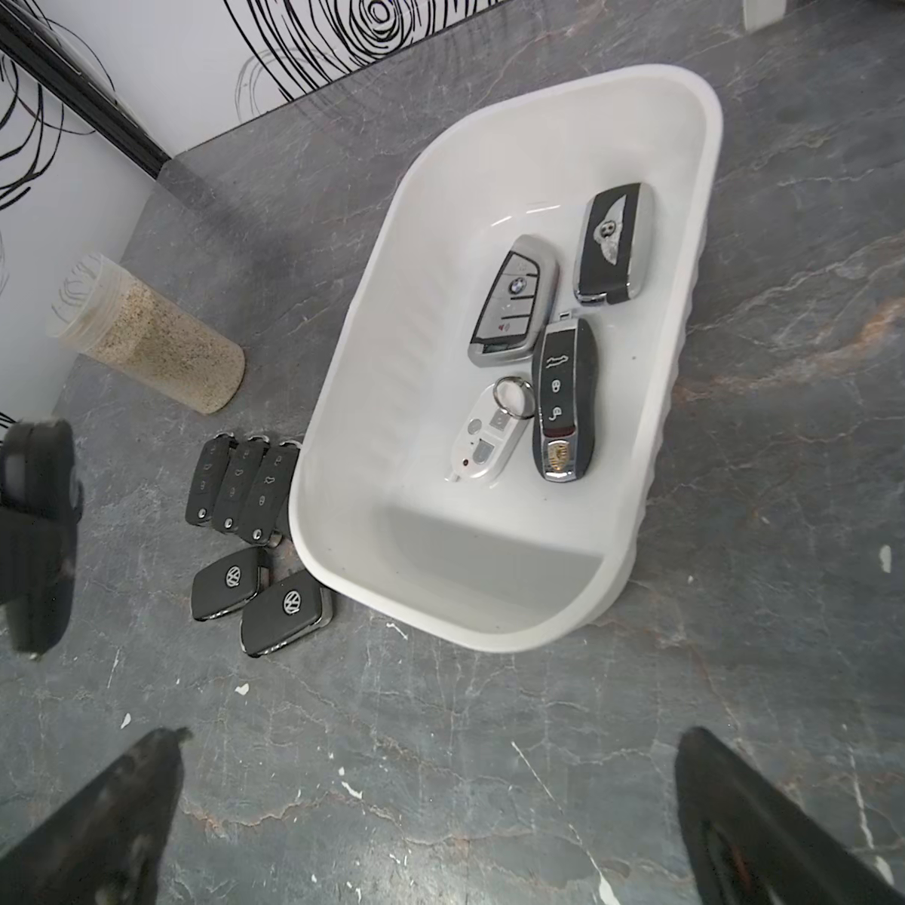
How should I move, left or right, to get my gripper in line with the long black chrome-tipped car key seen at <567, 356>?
right
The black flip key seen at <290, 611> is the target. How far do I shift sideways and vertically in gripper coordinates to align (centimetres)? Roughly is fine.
8 cm to the left; 12 cm down
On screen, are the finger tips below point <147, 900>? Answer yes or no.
no
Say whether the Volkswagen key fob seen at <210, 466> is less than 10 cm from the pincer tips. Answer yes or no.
no
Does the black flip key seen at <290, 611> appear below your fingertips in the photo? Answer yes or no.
no
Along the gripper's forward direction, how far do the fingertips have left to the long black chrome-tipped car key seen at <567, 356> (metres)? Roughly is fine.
0.18 m
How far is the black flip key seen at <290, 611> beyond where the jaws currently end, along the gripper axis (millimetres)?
158 mm
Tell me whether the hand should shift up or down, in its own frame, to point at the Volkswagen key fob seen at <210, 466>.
down
